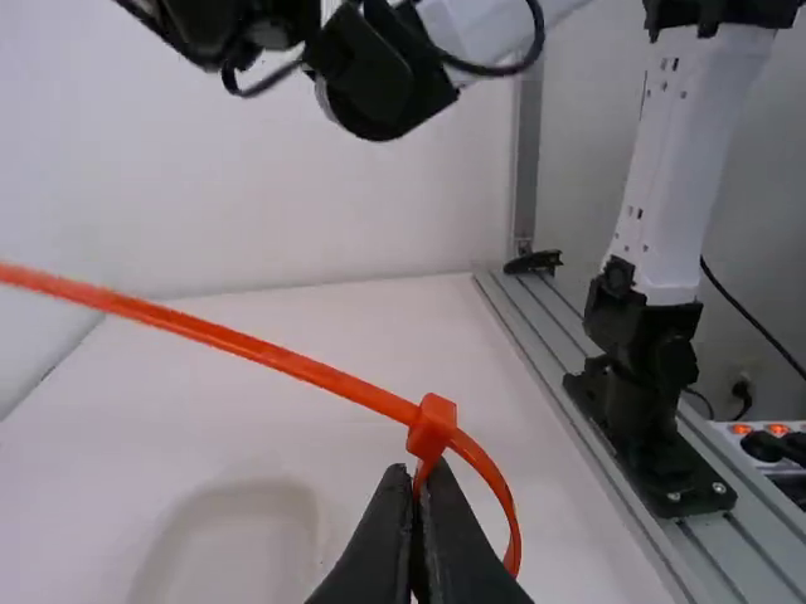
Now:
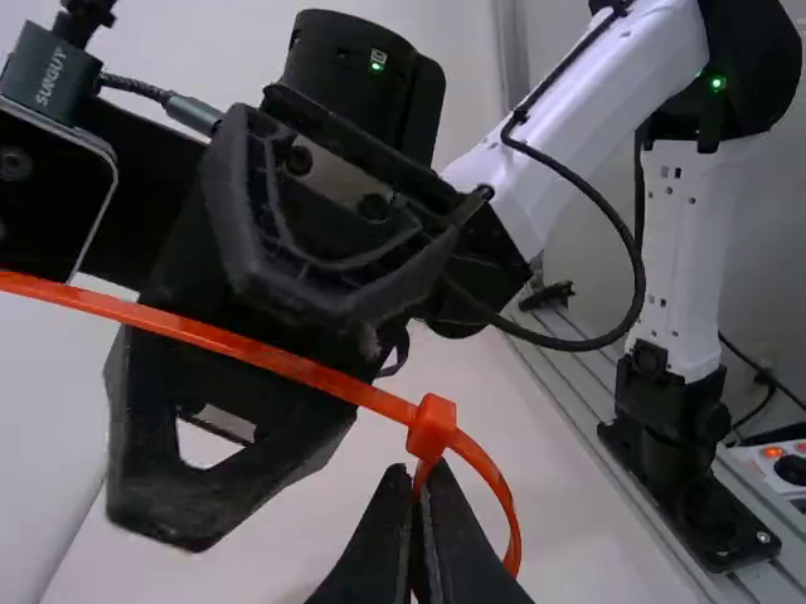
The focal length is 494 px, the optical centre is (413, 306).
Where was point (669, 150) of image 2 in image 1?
[671, 39]
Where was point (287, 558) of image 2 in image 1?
[215, 463]
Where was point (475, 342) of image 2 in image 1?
[453, 299]
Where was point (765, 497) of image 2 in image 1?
[726, 457]
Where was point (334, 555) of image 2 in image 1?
[265, 466]
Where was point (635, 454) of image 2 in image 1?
[598, 404]
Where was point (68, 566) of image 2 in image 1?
out of view
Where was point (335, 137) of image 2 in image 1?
moved
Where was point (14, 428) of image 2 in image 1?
out of view
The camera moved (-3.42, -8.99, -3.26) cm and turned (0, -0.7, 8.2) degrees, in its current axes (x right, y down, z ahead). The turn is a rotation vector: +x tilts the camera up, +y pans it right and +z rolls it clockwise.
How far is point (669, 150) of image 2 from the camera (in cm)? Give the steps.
Match in image 1: (671, 39)
Lens distortion: small
Corrected for the turn = (671, 39) rotated by (0, 0.7, -8.2) degrees = (638, 3)
Parallax in y = 3 - 150 = -147 px
Pixels from centre = 3 - 306 = -303 px
Depth = (focal length * move down - pixels from centre * move ahead) / parallax = (494 * (-8.99) - (-303) * (-3.26)) / (-147) = (-4441.06 - 987.78) / (-147) = -5428.84 / (-147) = 36.9 cm
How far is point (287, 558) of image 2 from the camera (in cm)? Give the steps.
Match in image 1: (215, 463)
Lens distortion: small
Corrected for the turn = (215, 463) rotated by (0, 0.7, -8.2) degrees = (246, 488)
Parallax in y = 488 - 558 = -70 px
Pixels from centre = 488 - 306 = 182 px
Depth = (focal length * move down - pixels from centre * move ahead) / parallax = (494 * (-8.99) - 182 * (-3.26)) / (-70) = (-4441.06 - (-593.32)) / (-70) = -3847.74 / (-70) = 55.0 cm
